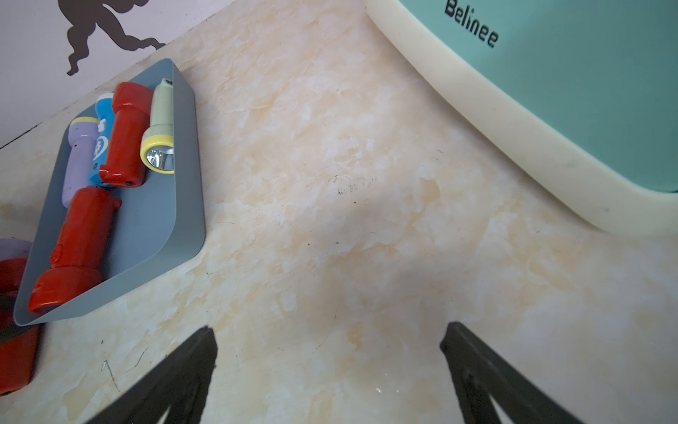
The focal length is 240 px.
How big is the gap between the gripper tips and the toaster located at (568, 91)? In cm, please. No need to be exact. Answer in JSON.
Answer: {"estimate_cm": 16}
